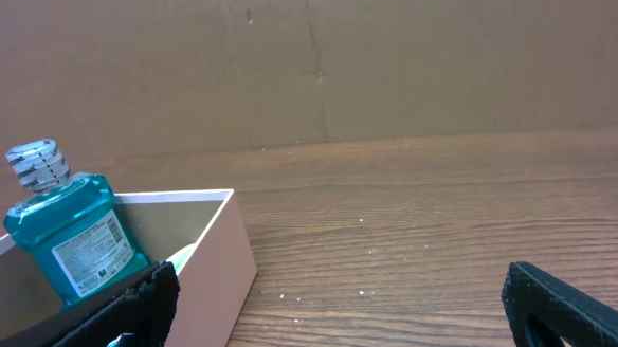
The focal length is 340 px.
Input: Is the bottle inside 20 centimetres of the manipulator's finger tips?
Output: no
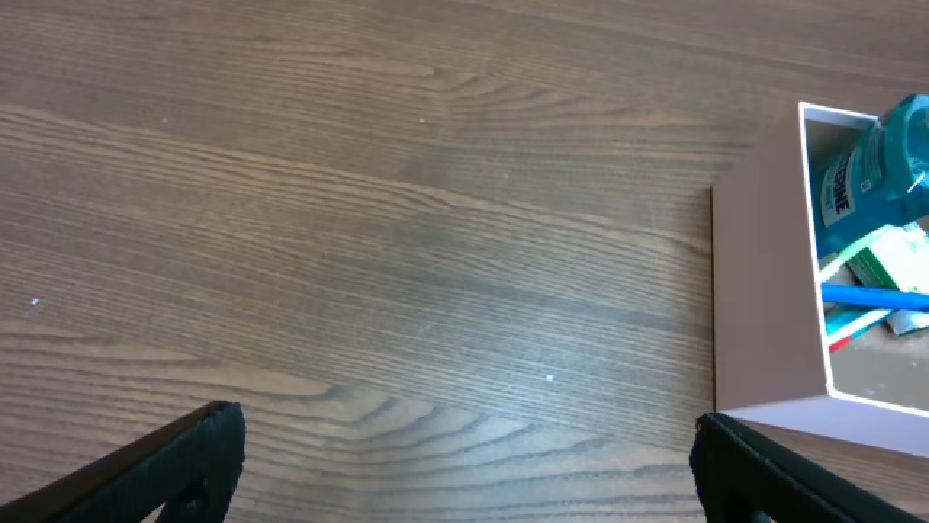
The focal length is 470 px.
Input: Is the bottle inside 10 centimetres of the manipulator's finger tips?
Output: no
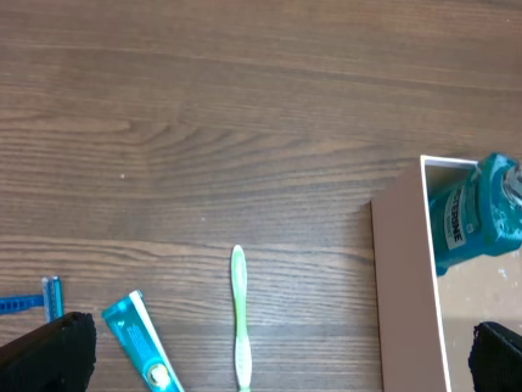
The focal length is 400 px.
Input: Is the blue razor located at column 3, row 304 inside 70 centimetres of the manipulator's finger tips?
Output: yes
